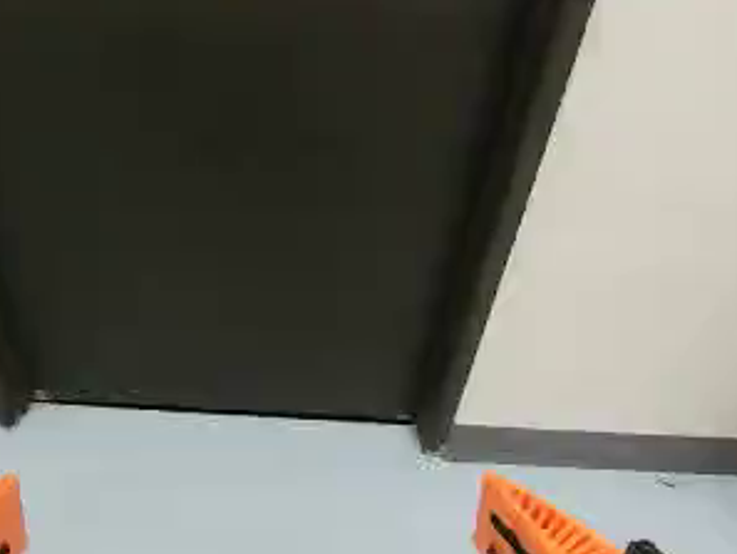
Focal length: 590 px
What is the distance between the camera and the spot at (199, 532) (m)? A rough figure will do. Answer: 0.99 m
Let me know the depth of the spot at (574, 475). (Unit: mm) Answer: 1292 mm
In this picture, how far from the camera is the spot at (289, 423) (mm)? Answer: 1260 mm
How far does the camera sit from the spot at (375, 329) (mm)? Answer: 1190 mm
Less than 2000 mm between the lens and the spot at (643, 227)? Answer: yes
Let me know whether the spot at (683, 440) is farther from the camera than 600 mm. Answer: yes
